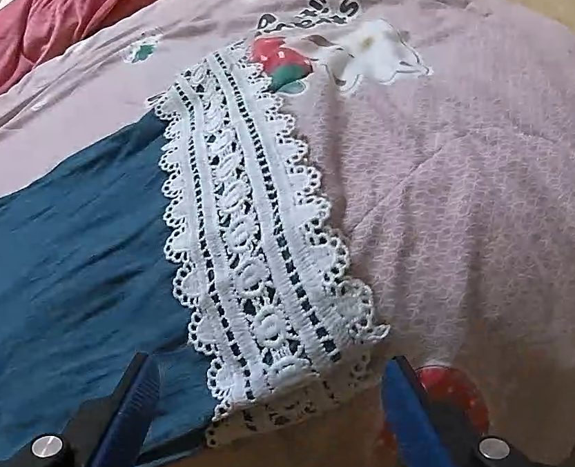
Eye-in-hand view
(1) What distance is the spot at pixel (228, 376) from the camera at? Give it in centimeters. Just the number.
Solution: 14.3
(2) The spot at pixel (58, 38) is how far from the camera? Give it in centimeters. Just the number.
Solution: 75.8
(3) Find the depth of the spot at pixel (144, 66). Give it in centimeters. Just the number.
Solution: 40.8
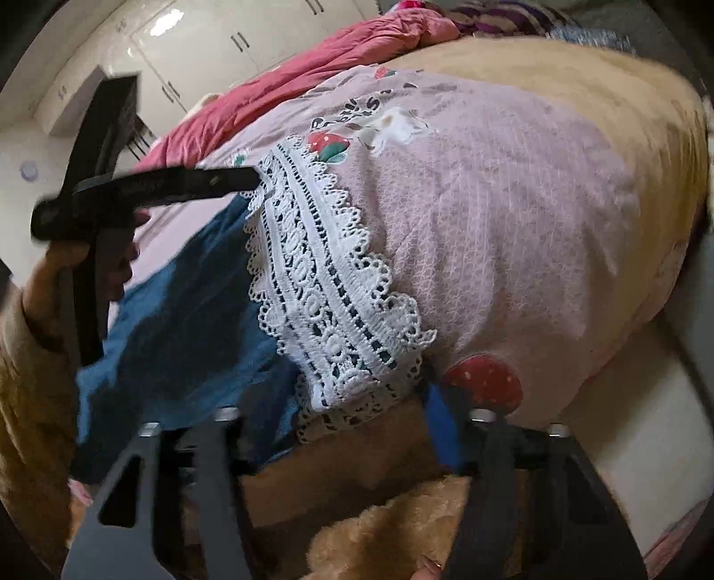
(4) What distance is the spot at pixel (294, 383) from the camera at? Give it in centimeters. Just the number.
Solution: 11.6
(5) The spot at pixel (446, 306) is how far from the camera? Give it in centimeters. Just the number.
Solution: 11.6
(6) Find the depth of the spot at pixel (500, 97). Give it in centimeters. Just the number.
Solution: 16.8
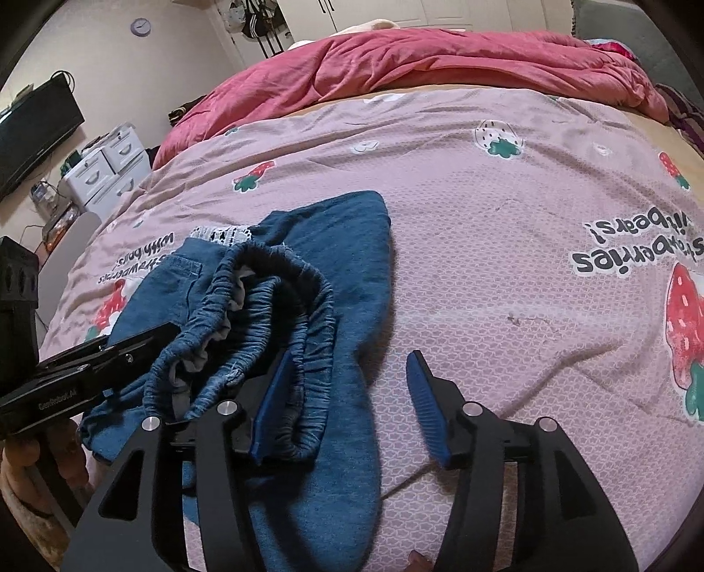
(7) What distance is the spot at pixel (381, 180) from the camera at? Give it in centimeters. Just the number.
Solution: 23.0
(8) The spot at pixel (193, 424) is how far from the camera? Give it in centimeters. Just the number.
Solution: 6.9
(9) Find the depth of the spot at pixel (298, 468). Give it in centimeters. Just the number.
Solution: 9.2
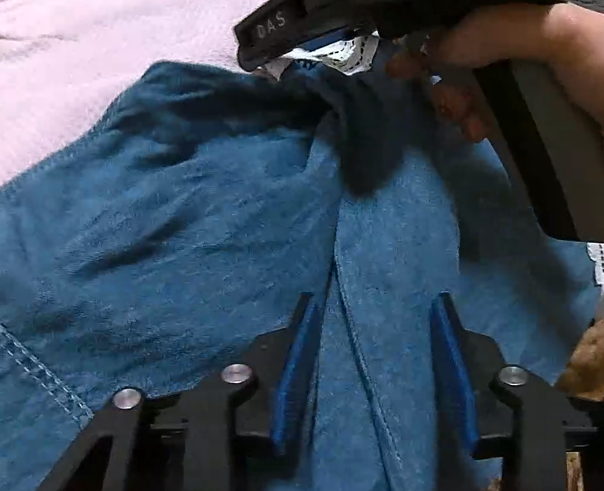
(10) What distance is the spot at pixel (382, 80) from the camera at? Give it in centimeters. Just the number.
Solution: 17.3
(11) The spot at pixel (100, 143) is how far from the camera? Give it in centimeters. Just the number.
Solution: 12.6
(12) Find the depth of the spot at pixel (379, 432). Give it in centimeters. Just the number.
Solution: 10.2
